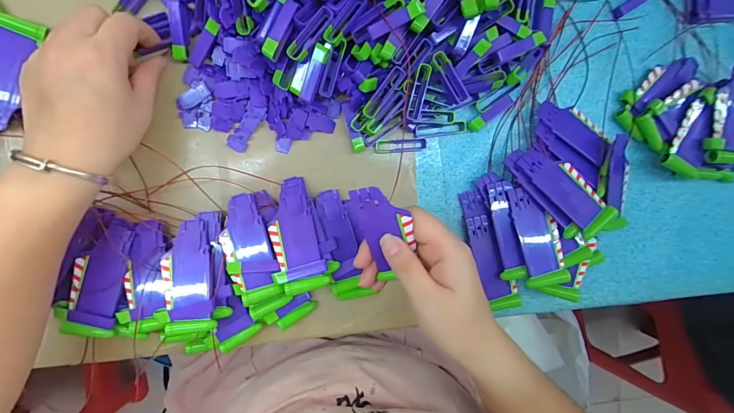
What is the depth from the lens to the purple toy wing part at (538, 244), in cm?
32.5
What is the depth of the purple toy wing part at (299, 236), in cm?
31.3
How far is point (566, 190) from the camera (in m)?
0.314
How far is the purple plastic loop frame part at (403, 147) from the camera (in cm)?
33.1
